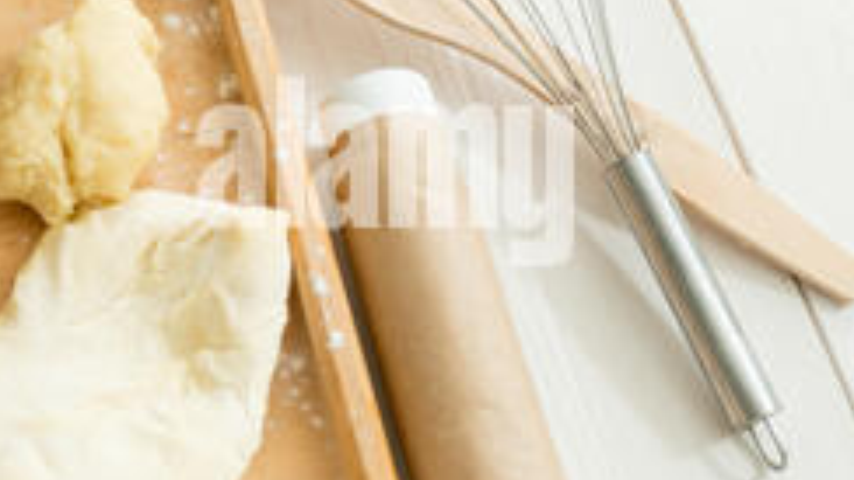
The ball of dough at pixel x=78, y=113 is roughly 7.3 cm across.
From the lens, the ball of dough at pixel x=78, y=113 is about 61.3 cm away.
The depth of the piece of raw dough at pixel x=110, y=383 is 59.4 cm.
